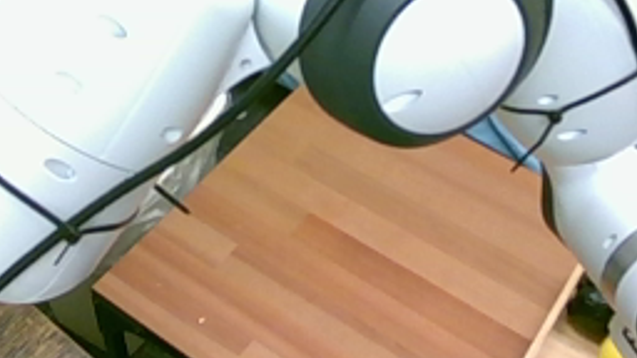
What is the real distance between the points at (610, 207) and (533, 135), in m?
0.217
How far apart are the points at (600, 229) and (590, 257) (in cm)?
2.3
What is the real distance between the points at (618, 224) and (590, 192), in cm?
3.6
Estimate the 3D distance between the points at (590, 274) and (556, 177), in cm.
7.9
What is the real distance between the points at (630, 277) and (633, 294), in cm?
1.2
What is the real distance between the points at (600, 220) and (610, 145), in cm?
20.9
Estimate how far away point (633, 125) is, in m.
0.532
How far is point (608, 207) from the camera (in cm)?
73.0
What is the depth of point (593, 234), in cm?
73.2
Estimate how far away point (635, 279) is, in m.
0.692
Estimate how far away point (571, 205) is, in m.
0.752
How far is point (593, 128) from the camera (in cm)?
52.9
